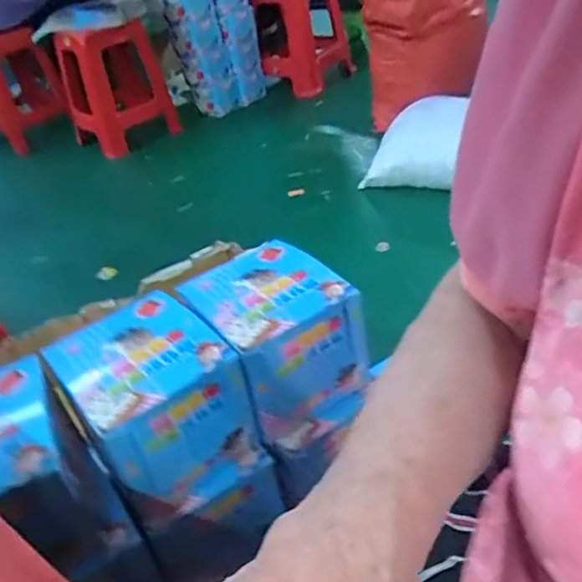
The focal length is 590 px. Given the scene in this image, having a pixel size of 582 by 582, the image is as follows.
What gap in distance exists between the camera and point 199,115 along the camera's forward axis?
2.40 metres

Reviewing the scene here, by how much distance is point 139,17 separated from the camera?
84.02 inches

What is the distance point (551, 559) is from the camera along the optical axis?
0.24 metres

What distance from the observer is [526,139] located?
0.785 ft

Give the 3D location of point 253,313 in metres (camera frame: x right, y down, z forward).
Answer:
(-0.038, 0.023, 0.613)

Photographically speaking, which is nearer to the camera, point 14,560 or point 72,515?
point 14,560

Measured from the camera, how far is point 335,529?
0.20 metres

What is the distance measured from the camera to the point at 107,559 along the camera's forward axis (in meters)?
0.58

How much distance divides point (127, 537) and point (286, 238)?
4.268 ft

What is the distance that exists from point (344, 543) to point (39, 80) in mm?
2806

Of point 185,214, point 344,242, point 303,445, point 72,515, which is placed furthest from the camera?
point 185,214

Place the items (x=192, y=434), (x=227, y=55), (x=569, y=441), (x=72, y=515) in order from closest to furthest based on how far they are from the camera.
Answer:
(x=569, y=441) → (x=72, y=515) → (x=192, y=434) → (x=227, y=55)

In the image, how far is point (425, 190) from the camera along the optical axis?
1.83m

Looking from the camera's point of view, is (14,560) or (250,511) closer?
(14,560)

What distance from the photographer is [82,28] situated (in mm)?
1938

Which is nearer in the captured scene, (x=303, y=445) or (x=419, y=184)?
(x=303, y=445)

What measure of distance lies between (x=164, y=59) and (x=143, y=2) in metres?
0.40

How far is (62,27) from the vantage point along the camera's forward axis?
193.5cm

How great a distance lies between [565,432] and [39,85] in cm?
285.1

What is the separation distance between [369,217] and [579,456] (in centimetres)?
164.4

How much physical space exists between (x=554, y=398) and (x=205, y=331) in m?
0.40

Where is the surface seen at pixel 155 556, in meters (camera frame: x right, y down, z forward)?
(-0.140, 0.274, 0.613)

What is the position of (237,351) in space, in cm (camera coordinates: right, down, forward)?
(-5.2, 5.8, 57.3)
